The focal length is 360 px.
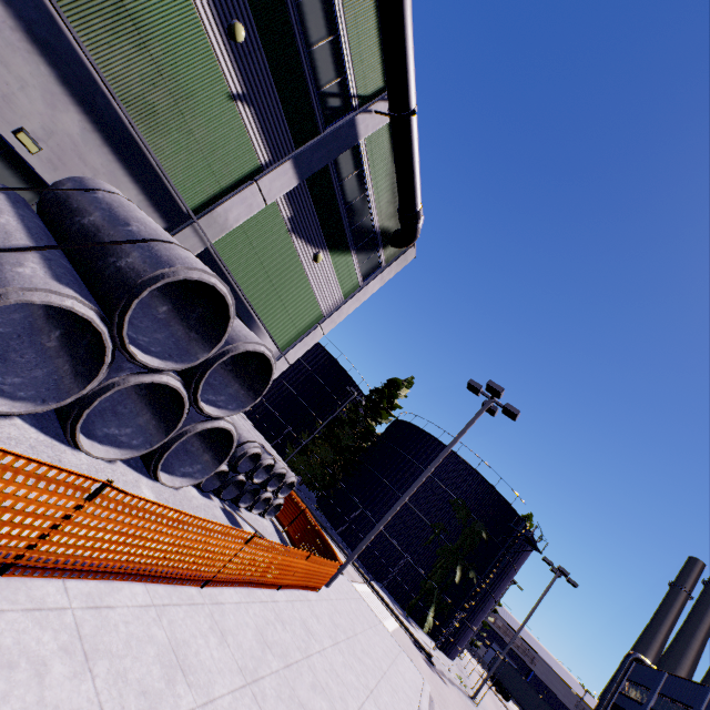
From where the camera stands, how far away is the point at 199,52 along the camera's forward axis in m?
9.49

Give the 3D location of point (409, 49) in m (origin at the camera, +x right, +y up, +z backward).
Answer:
(1.83, 10.19, -11.84)

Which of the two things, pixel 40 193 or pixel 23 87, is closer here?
pixel 23 87

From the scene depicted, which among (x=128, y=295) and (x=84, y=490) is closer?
(x=84, y=490)

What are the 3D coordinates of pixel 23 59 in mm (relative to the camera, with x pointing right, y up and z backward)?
(-7047, 6292, -7555)

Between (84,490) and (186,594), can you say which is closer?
(84,490)

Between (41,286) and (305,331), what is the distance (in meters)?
13.9

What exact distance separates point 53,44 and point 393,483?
32034mm

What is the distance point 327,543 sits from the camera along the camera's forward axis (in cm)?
1288

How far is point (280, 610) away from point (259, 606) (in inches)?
37.1

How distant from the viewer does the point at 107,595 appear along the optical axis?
13.2ft

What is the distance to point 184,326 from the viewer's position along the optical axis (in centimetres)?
748

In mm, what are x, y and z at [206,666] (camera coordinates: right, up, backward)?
(-1874, -3938, -4492)

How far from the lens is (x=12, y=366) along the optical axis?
5.81m

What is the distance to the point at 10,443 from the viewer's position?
4859 millimetres

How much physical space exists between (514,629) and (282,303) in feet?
267

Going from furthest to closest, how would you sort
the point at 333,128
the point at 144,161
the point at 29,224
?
the point at 333,128 → the point at 144,161 → the point at 29,224

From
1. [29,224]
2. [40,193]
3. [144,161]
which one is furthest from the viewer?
[144,161]

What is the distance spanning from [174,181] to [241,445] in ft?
26.8

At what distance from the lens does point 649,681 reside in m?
40.8

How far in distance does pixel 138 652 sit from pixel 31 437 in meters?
3.56

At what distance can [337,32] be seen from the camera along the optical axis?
11.8 m

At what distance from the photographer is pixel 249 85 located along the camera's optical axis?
10719mm
